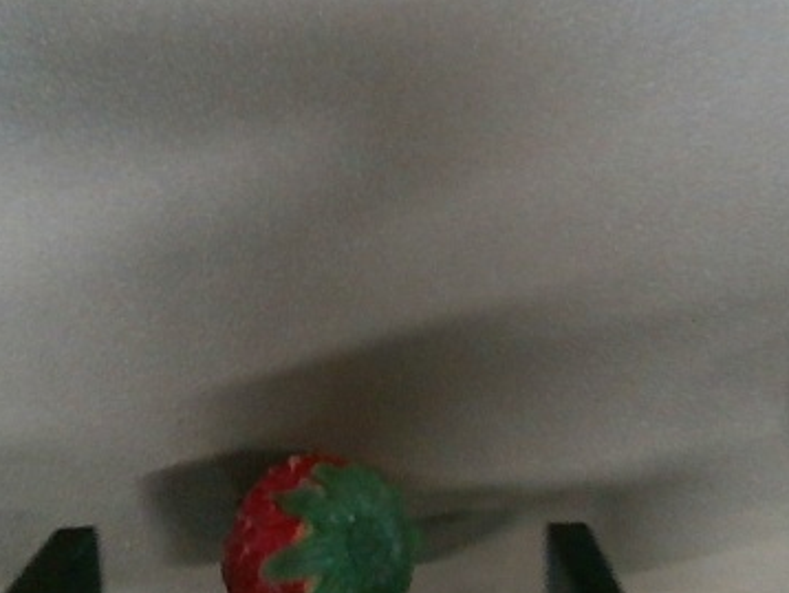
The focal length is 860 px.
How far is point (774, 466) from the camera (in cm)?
14.9
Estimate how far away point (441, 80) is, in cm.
13.0
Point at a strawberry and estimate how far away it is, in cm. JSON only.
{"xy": [318, 554], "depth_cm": 13.4}
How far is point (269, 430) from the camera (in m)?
0.151
